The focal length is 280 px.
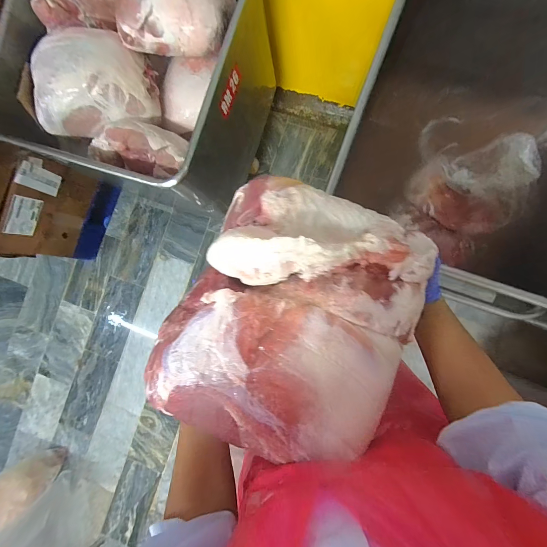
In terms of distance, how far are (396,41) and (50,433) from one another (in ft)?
7.30

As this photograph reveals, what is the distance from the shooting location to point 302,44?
3.346ft

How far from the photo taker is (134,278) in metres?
1.45

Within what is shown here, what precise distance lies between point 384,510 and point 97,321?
160.0 cm

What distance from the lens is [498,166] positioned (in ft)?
2.81

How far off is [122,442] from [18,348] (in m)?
0.76

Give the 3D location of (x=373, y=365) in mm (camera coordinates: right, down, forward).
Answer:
(115, 106, 320)

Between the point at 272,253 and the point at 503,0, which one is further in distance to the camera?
the point at 503,0

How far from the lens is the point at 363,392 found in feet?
1.04

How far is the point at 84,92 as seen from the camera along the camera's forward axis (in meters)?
0.76

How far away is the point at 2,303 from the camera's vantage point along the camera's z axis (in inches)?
58.06

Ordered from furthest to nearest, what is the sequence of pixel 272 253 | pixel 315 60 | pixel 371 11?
1. pixel 315 60
2. pixel 371 11
3. pixel 272 253

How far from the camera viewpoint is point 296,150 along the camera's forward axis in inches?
51.71

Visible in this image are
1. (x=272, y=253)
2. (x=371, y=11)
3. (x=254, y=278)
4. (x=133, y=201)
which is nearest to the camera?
(x=272, y=253)

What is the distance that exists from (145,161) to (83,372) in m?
1.28

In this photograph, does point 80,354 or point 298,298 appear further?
point 80,354

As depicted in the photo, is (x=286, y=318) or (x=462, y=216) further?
(x=462, y=216)

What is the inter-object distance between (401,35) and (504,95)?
381 millimetres

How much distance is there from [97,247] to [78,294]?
0.903ft

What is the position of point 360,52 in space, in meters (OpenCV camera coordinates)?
(0.313, -0.792, 0.995)

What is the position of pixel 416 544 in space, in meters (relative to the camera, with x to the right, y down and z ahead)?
(0.084, 0.160, 0.164)

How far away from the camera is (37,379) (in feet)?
4.91

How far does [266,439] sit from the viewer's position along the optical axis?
0.31m
